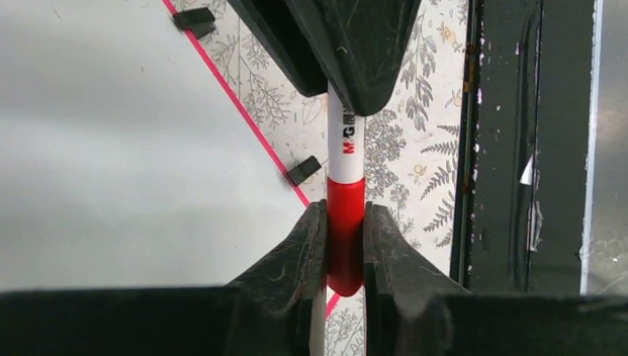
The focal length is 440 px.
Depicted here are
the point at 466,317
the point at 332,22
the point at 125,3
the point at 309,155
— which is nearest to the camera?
the point at 466,317

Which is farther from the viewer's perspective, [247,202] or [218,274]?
[247,202]

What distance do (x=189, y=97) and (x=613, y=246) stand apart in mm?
423

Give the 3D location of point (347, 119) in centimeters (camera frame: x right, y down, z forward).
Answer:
(0.9, -1.5, 11.3)

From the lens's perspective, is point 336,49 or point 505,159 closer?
point 336,49

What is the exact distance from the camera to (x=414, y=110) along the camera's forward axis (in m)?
0.388

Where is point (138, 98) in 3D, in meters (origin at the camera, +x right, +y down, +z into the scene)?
(-0.111, -0.051, 0.285)

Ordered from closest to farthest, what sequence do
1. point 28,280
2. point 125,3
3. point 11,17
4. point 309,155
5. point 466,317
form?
point 466,317
point 28,280
point 11,17
point 125,3
point 309,155

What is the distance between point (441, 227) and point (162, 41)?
0.279 m

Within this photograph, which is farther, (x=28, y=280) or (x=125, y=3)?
(x=125, y=3)

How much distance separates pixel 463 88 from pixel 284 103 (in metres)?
0.166

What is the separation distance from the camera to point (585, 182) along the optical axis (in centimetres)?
40.6

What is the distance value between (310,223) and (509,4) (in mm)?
372

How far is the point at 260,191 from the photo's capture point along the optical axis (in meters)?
0.326

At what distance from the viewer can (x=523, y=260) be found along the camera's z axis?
40.6 cm

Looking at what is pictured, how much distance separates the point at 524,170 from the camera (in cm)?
40.0

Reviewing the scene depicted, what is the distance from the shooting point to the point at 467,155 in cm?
39.6

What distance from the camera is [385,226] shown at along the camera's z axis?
11.5cm

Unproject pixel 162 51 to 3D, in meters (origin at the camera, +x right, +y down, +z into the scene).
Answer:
(-0.106, -0.090, 0.314)

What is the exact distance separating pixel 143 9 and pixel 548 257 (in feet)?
1.352

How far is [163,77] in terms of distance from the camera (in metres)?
0.306

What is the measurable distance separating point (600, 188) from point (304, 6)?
444 millimetres

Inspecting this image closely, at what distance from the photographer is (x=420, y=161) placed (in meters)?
0.391
